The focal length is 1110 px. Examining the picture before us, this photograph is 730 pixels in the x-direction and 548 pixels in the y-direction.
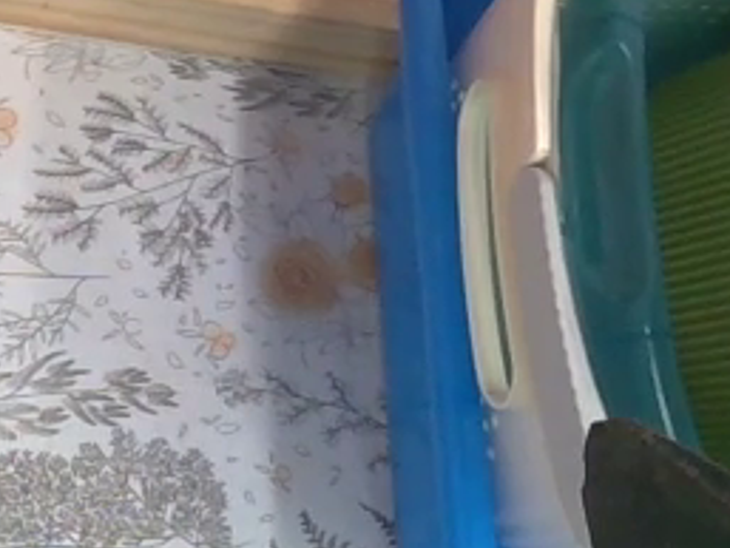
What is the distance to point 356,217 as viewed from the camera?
55.4cm

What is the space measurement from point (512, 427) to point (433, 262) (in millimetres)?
73

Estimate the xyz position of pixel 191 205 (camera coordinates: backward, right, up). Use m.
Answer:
(-0.523, -0.083, 0.032)

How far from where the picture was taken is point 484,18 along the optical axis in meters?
0.440

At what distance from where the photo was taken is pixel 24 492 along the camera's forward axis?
453mm

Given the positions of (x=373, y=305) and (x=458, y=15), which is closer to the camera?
(x=458, y=15)

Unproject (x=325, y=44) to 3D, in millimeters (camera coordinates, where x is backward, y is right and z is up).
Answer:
(-541, -20, 112)

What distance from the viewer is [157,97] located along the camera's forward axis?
53.4 cm

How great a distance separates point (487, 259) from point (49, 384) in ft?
0.663

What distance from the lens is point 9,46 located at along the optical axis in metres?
0.513

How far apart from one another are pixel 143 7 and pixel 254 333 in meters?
0.159

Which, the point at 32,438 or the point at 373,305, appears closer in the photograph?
the point at 32,438

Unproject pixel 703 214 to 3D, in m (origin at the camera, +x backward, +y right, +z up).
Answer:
(-0.457, 0.135, 0.024)

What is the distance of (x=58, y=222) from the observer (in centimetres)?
49.6

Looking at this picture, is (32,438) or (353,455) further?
(353,455)

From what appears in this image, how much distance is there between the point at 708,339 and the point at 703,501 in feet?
1.141

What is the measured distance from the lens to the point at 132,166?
0.518m

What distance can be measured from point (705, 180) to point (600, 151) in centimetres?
13.3

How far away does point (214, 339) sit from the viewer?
0.507m

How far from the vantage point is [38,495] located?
1.493 feet

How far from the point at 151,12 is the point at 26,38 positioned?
63mm
